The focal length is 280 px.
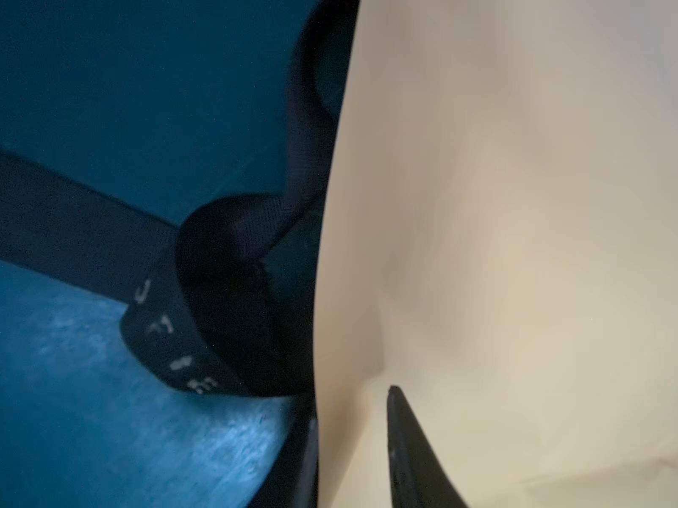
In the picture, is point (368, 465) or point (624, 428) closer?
point (368, 465)

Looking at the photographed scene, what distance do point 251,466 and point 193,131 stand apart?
11.0 centimetres

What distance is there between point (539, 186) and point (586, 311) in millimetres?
69

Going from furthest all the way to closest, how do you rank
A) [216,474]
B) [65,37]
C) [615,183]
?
[615,183] > [216,474] > [65,37]

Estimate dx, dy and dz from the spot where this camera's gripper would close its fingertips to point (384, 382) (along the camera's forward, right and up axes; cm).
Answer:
(1.9, 1.4, 0.0)

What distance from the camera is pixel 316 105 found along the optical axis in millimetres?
95

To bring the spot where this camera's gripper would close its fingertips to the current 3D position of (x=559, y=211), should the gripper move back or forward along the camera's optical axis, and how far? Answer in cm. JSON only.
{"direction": "forward", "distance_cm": 3.3}

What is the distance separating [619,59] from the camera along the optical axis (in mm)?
123

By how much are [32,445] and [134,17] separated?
118 millimetres

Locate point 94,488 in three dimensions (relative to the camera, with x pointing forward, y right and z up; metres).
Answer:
(0.095, -0.075, -0.068)

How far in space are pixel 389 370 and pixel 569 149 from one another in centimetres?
12.5

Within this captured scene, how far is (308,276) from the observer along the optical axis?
103 mm

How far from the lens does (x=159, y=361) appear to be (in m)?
0.079

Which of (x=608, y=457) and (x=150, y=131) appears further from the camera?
(x=608, y=457)

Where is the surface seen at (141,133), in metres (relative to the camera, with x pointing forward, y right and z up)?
(0.085, -0.057, 0.033)

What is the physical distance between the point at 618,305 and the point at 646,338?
0.032 metres

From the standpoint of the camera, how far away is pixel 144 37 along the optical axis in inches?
3.22

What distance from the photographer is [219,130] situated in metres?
0.090

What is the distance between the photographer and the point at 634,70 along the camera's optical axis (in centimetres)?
12.6

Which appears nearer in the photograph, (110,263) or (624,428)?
(110,263)

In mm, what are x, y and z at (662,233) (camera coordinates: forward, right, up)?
(145, 176, 10)

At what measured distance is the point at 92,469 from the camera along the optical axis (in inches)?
3.69

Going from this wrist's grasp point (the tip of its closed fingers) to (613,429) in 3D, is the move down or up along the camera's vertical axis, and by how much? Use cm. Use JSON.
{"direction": "down", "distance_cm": 4.6}

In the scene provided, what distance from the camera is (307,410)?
8.4 cm

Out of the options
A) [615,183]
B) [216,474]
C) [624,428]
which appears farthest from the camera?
[624,428]

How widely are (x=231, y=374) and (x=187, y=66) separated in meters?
0.084

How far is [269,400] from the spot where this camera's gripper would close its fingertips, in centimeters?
3.1
